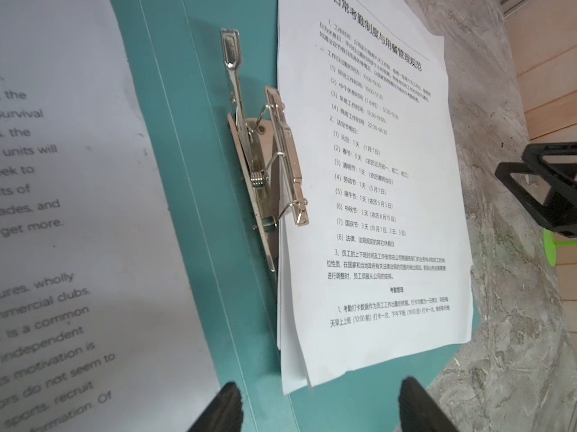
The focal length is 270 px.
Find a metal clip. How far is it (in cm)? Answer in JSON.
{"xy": [263, 139], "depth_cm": 15.6}
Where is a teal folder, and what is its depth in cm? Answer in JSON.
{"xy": [309, 431], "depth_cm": 15.3}
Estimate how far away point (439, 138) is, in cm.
29.3
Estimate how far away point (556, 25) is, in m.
0.522
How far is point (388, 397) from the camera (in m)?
0.194
